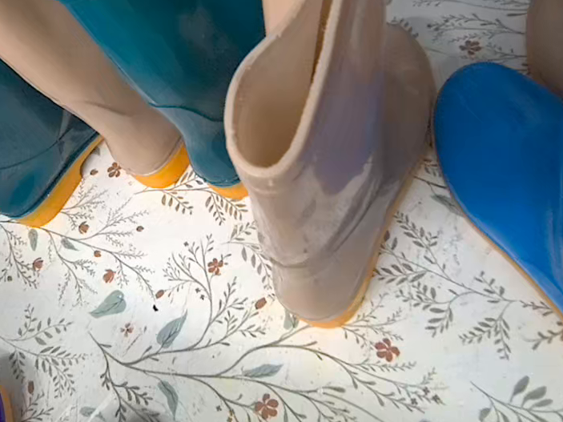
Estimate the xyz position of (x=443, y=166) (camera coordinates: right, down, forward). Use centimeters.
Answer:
(11.3, -3.3, 42.4)

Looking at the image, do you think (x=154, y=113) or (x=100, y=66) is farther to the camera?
(x=154, y=113)

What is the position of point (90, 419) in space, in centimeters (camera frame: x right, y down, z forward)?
(-15.0, 15.0, 41.2)

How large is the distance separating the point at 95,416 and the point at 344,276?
220mm

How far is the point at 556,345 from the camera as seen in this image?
0.388m

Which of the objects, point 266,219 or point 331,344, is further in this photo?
point 331,344

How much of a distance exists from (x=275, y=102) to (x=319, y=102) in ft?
0.069

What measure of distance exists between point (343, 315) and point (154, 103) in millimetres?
189

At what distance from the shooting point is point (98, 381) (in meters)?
0.422

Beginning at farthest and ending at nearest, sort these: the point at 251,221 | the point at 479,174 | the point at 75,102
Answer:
1. the point at 251,221
2. the point at 479,174
3. the point at 75,102

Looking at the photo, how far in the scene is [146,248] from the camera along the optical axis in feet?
1.516

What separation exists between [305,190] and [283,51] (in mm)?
45

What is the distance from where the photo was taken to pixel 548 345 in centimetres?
38.8

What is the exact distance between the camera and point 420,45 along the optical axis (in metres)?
0.499

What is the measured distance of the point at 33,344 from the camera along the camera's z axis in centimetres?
44.4

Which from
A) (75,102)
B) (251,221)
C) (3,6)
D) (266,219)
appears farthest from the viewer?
(251,221)

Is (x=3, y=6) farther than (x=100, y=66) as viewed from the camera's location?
No

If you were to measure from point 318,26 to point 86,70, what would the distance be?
0.698ft

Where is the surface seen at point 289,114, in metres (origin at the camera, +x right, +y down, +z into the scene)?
(0.001, -0.031, 0.187)

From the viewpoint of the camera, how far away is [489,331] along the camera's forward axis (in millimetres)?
397

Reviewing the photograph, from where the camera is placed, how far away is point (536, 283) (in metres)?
0.380

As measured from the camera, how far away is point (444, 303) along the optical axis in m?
0.408

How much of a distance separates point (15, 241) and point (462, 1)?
0.463m
